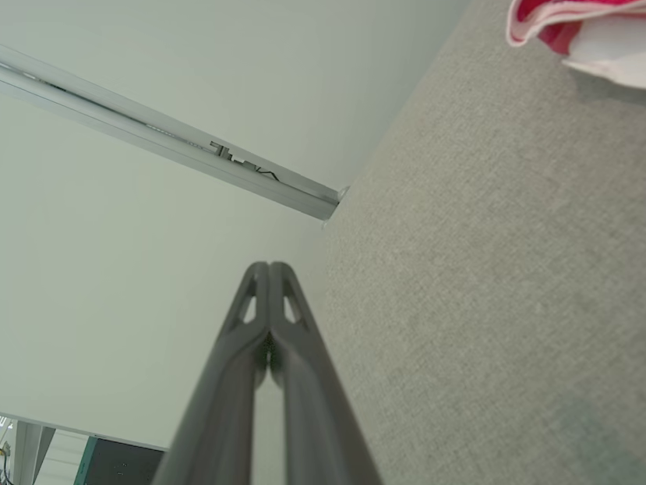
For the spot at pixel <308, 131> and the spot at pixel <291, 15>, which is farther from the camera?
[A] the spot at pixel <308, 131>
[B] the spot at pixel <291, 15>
A
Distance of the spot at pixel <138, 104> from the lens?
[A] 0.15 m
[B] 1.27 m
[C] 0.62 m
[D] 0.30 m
C
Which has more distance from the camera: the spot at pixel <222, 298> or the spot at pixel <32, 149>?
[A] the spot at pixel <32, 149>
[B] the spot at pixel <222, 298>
B
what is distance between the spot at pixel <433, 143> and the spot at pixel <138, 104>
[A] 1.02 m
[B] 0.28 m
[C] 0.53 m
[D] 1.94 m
C
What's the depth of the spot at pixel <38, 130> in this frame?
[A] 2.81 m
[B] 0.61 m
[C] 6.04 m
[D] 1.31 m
B
